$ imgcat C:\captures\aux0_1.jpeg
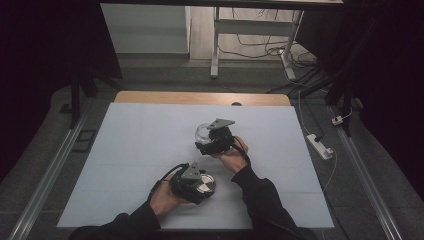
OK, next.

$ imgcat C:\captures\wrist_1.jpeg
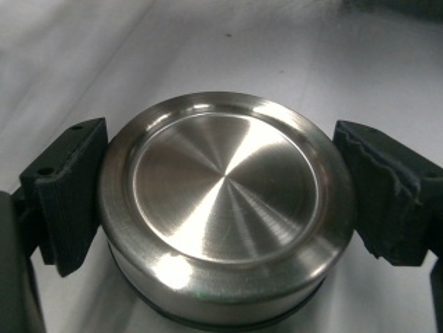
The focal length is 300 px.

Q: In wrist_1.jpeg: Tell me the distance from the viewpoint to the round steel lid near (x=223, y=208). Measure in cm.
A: 8.0 cm
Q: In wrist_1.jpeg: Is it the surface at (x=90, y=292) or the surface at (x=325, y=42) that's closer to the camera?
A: the surface at (x=90, y=292)
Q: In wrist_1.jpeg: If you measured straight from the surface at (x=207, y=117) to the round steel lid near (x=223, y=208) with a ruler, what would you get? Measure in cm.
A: 3.2 cm
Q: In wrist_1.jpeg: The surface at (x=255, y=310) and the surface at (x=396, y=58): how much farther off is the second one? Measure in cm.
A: 8.8 cm
